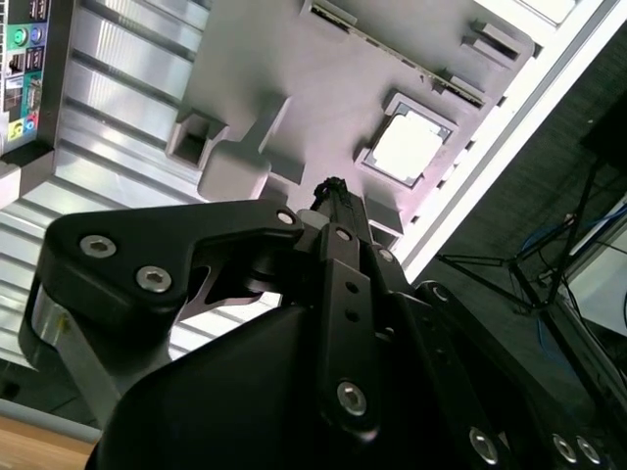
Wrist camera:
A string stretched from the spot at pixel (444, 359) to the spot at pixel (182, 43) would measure 29.6 centimetres.
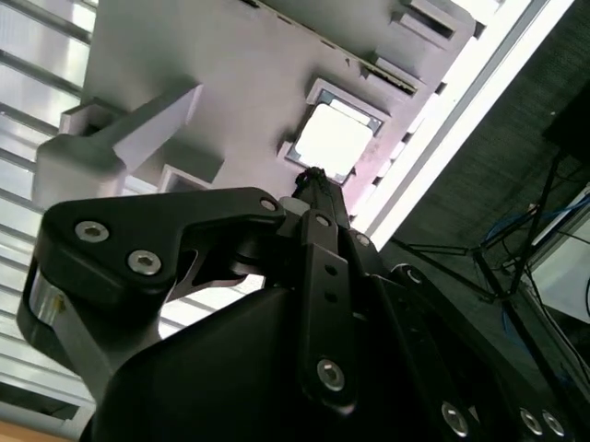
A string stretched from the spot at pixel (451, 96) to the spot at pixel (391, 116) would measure 4.4 centimetres.
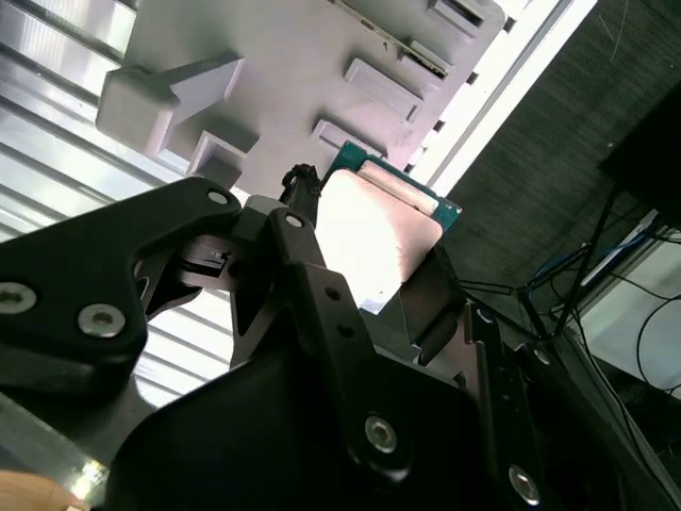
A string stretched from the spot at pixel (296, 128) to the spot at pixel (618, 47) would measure 105.7 centimetres.
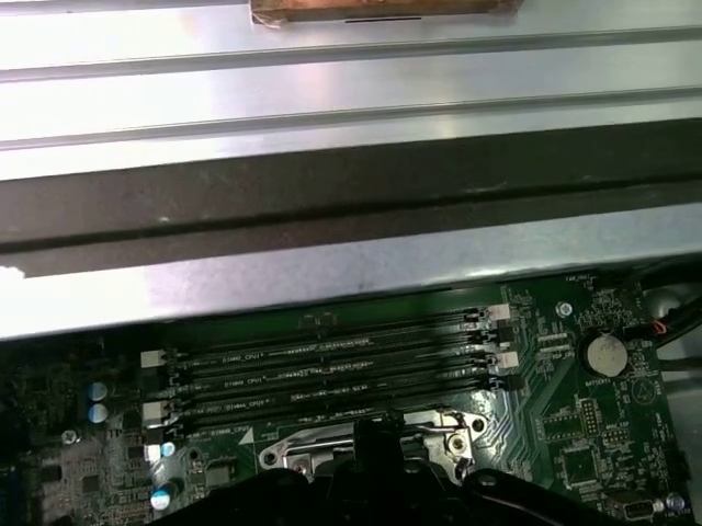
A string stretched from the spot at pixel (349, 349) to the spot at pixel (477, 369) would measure 6.0 centimetres.
